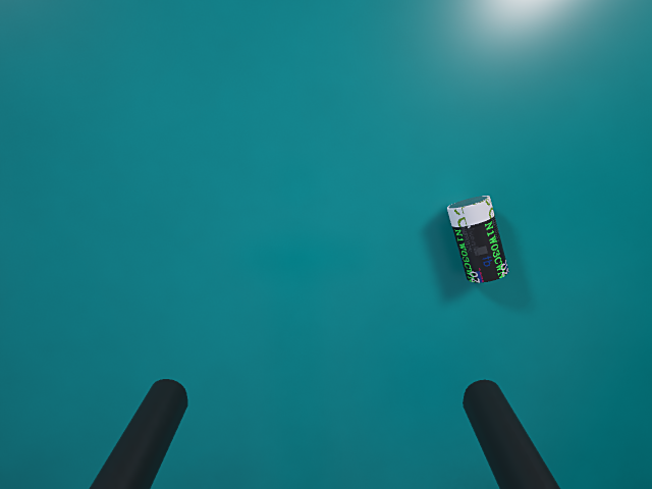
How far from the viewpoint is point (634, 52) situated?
241 mm

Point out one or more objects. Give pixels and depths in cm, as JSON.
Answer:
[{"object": "battery", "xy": [478, 239], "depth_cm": 22.7}]

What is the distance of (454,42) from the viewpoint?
0.232 m

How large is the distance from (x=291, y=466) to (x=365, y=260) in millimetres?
159

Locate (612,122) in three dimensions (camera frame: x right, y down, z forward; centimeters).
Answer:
(19.0, -8.1, 24.7)

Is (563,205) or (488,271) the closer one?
(488,271)

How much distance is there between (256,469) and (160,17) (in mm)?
301

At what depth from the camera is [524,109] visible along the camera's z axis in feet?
0.793

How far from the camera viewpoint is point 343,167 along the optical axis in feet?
0.785

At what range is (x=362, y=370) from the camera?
26.3cm

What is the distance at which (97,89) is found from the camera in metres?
0.221

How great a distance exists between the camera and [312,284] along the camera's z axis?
0.250 m

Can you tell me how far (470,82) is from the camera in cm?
23.7

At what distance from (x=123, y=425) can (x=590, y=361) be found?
0.335 metres

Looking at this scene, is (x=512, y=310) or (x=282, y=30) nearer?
(x=282, y=30)

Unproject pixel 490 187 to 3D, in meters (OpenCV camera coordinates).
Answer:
(0.109, -0.038, 0.248)

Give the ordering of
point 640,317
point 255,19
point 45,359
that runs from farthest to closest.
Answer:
point 640,317, point 45,359, point 255,19

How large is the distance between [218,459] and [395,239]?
0.199 m
